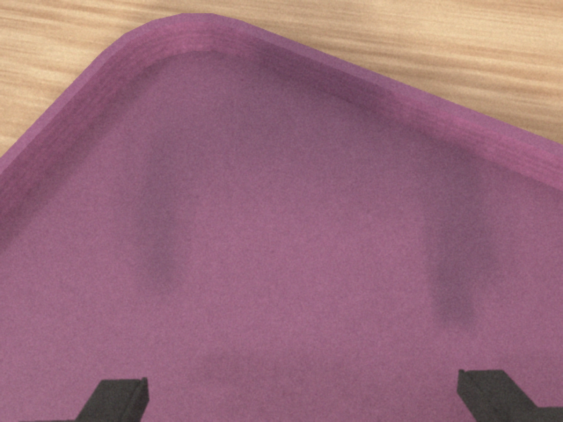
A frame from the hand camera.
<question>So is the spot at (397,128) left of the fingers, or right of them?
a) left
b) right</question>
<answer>b</answer>
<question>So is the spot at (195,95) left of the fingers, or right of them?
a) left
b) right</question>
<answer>a</answer>
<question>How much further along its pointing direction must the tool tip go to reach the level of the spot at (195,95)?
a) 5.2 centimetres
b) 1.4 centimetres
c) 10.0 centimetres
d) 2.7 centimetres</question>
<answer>c</answer>
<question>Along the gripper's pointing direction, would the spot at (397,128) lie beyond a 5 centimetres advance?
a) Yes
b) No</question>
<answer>a</answer>
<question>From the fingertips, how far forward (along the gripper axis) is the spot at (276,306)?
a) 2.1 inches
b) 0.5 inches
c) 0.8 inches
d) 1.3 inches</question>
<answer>d</answer>
